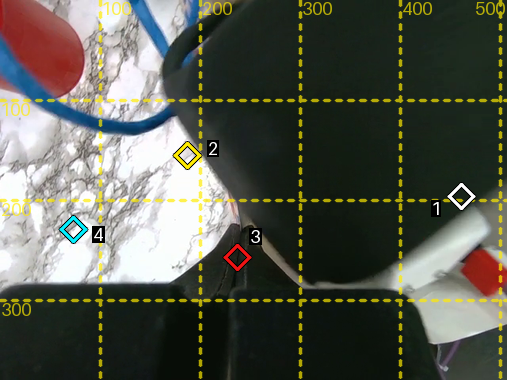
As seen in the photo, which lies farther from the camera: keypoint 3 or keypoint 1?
keypoint 3

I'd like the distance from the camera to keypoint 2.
40.8 cm

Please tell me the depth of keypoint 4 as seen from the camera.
41.7 cm

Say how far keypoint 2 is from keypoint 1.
38.8 cm

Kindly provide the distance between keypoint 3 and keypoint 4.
39.7 cm

